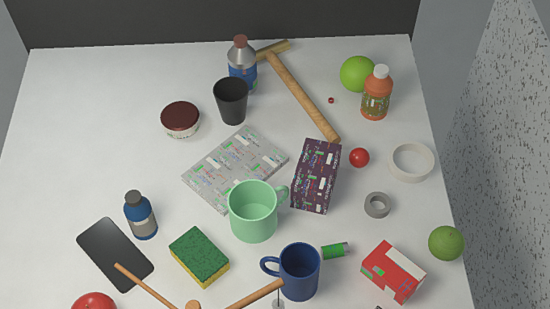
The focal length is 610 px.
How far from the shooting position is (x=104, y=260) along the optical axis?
112.4 centimetres

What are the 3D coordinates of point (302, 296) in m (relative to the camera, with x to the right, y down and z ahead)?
(0.048, 0.250, 1.060)

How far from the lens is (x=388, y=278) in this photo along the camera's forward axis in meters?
1.057

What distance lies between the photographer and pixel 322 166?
116.4 cm

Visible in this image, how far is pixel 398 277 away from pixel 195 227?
1.251 ft

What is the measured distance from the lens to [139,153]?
4.210 ft

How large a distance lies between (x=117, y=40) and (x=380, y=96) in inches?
25.80

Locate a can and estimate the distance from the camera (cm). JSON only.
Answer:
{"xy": [180, 119], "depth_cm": 129.2}

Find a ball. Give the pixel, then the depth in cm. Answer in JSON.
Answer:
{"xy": [358, 157], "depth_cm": 122.2}

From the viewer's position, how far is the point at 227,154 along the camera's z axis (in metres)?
1.260

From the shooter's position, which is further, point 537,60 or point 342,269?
point 537,60

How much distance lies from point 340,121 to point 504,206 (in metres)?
0.447

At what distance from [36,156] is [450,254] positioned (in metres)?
0.864

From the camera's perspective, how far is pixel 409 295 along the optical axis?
1.063m

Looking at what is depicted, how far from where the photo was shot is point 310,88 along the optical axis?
1389mm

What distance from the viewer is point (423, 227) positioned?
1.168 metres

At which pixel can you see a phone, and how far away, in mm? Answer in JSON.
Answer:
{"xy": [112, 250], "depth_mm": 1136}

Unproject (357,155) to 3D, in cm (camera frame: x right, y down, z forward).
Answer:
(16.6, 0.2, 122.3)
